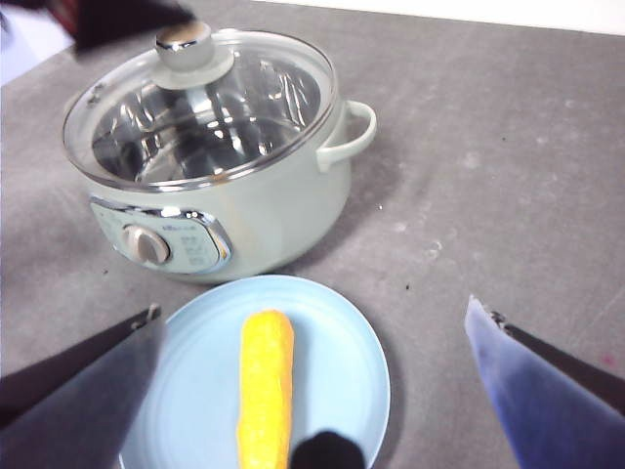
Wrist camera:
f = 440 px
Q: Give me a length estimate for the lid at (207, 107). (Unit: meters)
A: 0.239m
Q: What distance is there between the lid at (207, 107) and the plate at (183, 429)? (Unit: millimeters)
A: 326mm
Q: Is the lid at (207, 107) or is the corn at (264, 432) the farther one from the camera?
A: the lid
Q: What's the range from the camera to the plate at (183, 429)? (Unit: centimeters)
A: 33.0cm
